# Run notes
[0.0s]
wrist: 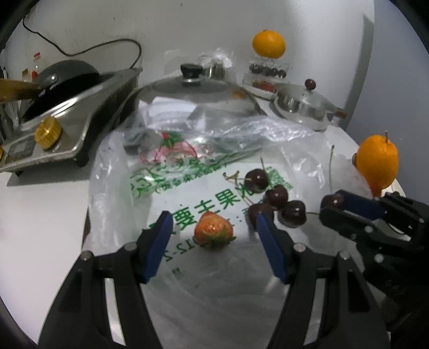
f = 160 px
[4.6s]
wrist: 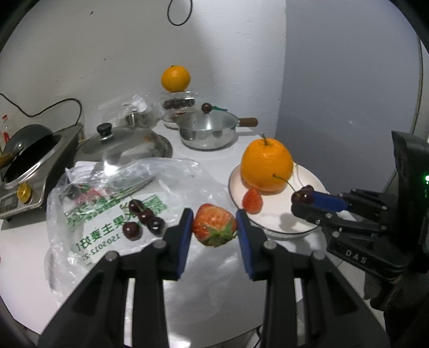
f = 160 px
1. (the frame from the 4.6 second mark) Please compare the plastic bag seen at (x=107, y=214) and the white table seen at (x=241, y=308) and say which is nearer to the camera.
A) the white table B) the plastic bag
A) the white table
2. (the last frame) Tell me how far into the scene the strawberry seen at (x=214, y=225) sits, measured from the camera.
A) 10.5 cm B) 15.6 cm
A) 10.5 cm
